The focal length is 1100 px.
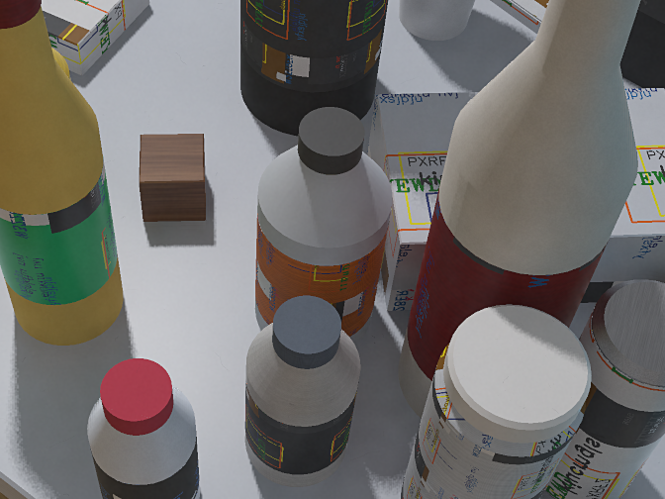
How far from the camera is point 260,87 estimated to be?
2.219 ft

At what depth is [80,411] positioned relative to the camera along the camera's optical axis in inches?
22.50

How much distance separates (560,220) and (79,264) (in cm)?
24.2

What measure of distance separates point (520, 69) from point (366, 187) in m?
0.12

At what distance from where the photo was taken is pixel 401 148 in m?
0.61

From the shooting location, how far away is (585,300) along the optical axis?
0.63 metres

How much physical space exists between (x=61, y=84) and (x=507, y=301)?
0.21m

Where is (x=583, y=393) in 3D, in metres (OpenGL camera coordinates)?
(0.098, -0.056, -0.434)

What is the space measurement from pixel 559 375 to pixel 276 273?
0.17 metres

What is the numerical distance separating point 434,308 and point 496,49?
29.9 cm

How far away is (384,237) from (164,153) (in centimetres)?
15.7

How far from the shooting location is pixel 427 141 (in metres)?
0.61

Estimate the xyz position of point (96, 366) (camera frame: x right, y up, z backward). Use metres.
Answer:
(-0.126, -0.063, -0.588)

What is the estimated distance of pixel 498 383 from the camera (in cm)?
43.4

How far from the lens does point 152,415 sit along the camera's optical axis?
17.92 inches

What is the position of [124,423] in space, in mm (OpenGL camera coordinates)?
(-86, -72, -455)

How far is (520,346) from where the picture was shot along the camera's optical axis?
44.5 centimetres

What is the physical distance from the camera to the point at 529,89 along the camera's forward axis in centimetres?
40.9
